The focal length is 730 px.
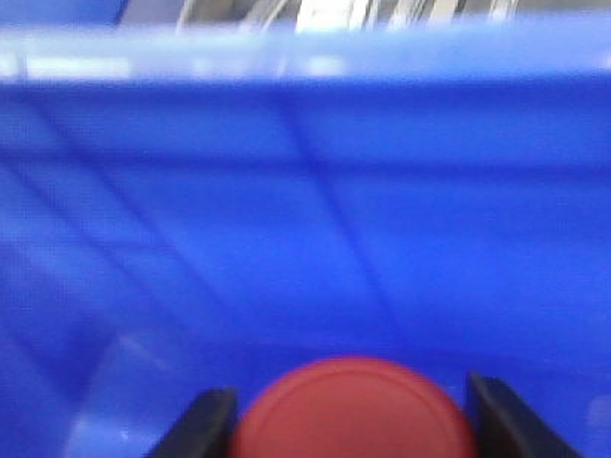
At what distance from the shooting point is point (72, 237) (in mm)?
247

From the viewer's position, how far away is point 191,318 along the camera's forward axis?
290mm

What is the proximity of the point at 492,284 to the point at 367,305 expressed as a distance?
4.7 cm

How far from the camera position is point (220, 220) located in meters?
0.21

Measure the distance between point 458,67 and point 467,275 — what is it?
0.263 ft

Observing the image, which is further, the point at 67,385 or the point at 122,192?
the point at 67,385

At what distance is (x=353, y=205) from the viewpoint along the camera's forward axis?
7.53 inches

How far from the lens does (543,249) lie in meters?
0.19

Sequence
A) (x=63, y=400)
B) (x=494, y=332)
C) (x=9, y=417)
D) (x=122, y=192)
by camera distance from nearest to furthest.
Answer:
(x=122, y=192), (x=494, y=332), (x=9, y=417), (x=63, y=400)

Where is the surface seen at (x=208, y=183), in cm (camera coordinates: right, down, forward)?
(-2.6, -1.2, 19.9)

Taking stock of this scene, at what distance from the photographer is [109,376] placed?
31.3cm

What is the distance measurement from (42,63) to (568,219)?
5.19 inches

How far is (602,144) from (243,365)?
184 mm

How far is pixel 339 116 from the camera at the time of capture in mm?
162

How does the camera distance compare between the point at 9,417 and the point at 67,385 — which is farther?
the point at 67,385

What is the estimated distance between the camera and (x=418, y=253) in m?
0.20

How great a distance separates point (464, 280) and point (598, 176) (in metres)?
0.06

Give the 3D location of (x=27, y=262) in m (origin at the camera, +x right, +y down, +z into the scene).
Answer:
(-0.098, 0.012, 0.264)

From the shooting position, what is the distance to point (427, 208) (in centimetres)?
18.5

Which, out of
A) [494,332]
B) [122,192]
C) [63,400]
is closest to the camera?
[122,192]

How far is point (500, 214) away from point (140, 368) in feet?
0.61

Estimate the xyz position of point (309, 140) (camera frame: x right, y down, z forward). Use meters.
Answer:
(0.001, -0.021, 0.172)

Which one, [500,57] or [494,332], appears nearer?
[500,57]
